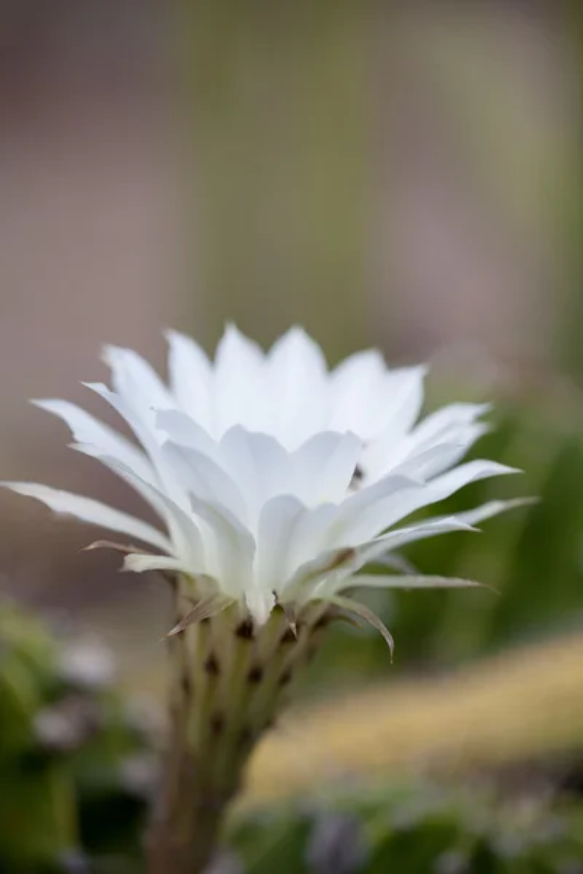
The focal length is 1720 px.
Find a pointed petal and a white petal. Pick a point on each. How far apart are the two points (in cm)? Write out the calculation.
Pointed petal: pixel (410, 581), depth ≈ 33.0 cm
White petal: pixel (411, 497), depth ≈ 31.8 cm
Difference across the image ≈ 1.7 cm
Depth difference = 33.0 − 31.8 = 1.2 cm
Total distance = √(difference across the image² + depth difference²) = √(1.7² + 1.2²) = 2.1 cm
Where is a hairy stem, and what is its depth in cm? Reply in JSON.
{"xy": [217, 723], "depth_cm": 33.5}
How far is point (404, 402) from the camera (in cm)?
34.3
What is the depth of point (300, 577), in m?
0.315
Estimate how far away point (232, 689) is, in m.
0.330
